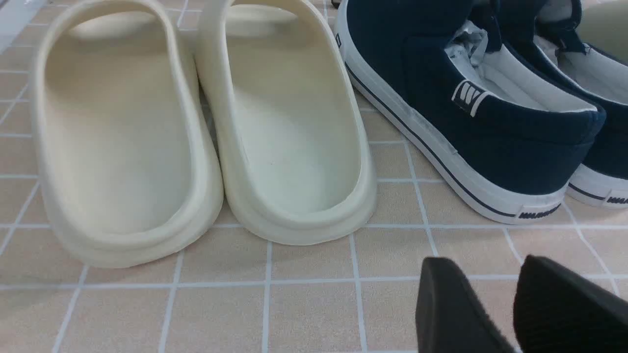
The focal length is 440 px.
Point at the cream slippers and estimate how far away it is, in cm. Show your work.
Position in the image: (290, 146)
Edges: (216, 132), (355, 100)
Apparent span = √((355 - 216)² + (132 - 100)²) = 143 px
Physical span ≈ 12.3 cm
Distance = focal length × physical span / apparent span = 440 × 12.3 / 143 = 37.8 cm
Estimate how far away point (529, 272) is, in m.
0.114
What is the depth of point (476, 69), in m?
0.414
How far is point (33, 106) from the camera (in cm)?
32.4
